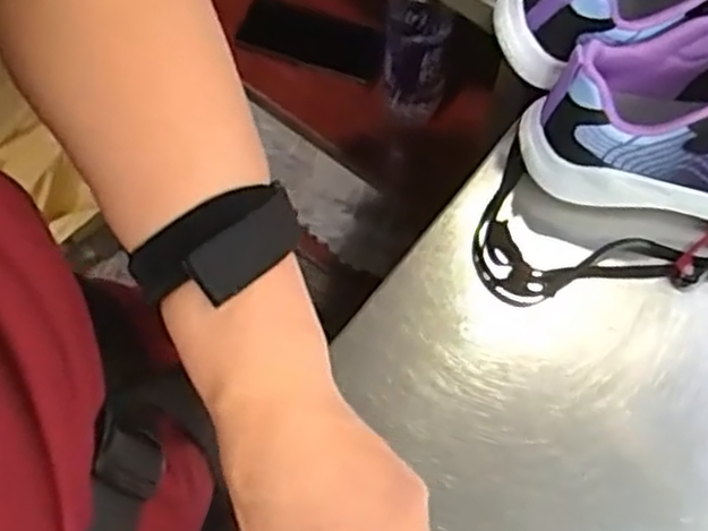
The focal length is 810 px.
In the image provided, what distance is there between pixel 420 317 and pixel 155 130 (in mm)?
246

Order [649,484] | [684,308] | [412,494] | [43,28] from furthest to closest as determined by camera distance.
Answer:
[684,308]
[649,484]
[412,494]
[43,28]

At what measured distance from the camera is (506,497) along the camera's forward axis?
1.476ft

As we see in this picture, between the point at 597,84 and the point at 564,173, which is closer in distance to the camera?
the point at 597,84

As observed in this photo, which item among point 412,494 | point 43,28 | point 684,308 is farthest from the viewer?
point 684,308

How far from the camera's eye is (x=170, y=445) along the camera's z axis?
349 mm

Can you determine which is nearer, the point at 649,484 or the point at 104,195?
the point at 104,195

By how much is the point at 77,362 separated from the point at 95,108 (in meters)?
0.091

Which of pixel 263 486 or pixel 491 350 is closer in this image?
pixel 263 486

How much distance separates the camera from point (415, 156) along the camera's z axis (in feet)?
2.945

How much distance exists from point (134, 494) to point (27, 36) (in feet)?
0.573

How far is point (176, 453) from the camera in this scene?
13.87 inches

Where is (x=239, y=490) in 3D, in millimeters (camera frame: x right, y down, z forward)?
(-43, 86, 301)

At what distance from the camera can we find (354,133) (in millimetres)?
910

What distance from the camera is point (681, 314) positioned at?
49.8 centimetres

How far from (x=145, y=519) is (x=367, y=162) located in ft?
2.060

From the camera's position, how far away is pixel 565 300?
498mm

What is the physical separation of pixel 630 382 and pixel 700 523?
91 millimetres

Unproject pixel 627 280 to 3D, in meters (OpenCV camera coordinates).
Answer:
(0.174, 0.010, 0.507)

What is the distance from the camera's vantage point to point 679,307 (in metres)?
0.499

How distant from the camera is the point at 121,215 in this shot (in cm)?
30.3

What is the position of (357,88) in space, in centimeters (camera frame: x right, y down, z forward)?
(0.5, -19.4, 91.7)

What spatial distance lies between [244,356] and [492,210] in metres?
0.273
